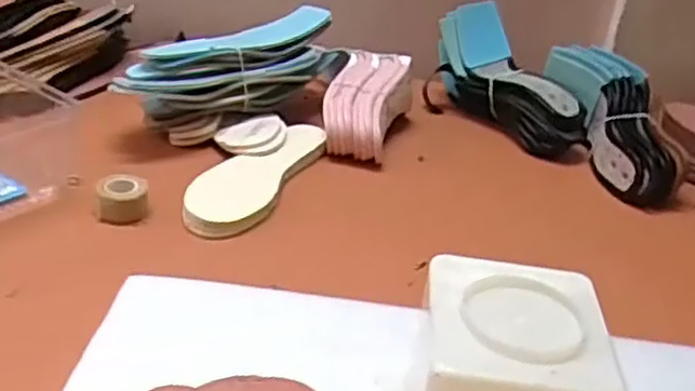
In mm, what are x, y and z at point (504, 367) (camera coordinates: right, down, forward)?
(79, 87, 386)

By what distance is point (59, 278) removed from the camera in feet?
2.014

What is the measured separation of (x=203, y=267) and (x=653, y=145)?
0.478 m

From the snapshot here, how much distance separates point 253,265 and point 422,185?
18.0 cm

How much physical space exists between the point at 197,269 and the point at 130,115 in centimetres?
26.7

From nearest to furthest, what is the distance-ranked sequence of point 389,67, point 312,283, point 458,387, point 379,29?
point 458,387
point 312,283
point 389,67
point 379,29

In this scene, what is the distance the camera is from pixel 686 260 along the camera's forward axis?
73.2 centimetres

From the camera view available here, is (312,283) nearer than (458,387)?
No

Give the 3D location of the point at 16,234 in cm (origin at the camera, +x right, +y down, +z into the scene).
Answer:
(-28.0, 3.3, 65.1)

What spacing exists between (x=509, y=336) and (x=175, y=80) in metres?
0.531

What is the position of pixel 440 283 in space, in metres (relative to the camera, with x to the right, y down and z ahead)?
(0.053, 0.050, 0.439)

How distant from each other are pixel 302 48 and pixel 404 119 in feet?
0.501

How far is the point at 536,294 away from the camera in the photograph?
1.441ft

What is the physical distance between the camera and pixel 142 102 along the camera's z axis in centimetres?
84.4

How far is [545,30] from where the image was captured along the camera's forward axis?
3.713 ft

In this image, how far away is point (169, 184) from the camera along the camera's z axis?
743mm

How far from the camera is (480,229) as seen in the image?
65.7cm

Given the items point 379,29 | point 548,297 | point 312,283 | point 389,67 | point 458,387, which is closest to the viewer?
point 458,387

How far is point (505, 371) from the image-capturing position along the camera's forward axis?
384 mm

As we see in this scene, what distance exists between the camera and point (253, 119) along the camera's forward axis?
83.7 cm

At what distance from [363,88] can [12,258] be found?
0.410 m

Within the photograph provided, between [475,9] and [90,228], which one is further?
[475,9]
